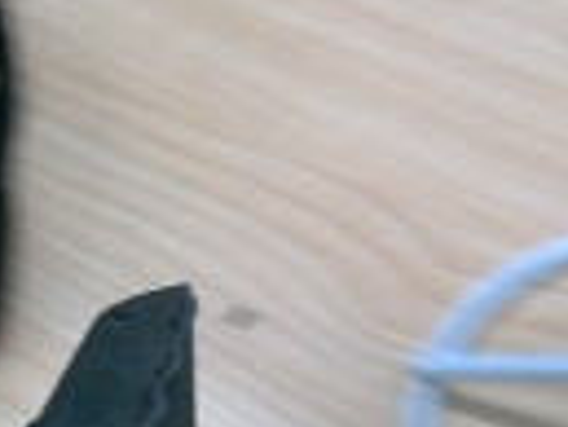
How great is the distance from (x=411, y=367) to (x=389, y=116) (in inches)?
3.99

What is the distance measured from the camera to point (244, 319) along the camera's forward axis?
9.26 inches

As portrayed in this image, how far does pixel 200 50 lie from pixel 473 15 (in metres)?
0.09

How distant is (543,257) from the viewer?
238 mm

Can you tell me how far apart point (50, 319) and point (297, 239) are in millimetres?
67

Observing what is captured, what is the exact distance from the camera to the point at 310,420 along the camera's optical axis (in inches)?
8.32

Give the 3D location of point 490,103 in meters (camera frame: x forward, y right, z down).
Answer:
(0.291, 0.063, -0.033)

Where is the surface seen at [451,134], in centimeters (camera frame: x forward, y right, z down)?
(28.1, 4.9, -2.3)

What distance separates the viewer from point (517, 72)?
0.30 metres

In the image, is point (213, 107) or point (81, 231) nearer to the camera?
point (81, 231)

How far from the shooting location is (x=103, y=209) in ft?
0.89

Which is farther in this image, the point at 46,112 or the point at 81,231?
the point at 46,112

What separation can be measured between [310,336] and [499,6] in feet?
0.51

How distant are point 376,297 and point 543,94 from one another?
0.315ft

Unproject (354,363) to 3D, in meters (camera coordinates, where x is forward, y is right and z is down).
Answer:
(0.222, 0.017, 0.035)

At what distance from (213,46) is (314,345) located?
0.444 feet

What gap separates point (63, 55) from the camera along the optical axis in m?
0.33

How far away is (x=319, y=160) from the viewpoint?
0.28 meters

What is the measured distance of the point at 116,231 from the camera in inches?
10.36

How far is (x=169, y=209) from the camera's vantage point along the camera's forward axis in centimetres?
26.8

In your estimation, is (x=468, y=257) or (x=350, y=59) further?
(x=350, y=59)
